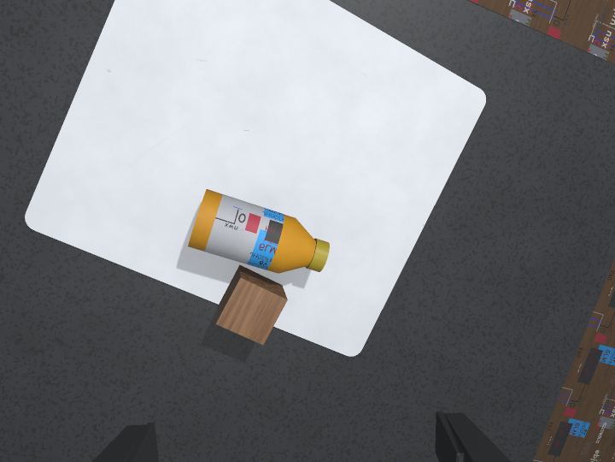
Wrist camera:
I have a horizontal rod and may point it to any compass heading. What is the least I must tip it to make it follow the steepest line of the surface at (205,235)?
~19 degrees
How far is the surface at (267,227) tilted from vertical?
~58 degrees
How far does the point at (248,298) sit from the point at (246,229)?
~64 millimetres
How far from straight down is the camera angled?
~13 degrees
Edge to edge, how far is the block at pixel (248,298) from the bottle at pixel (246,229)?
~9 millimetres
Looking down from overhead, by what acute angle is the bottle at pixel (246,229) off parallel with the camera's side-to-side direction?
~19 degrees
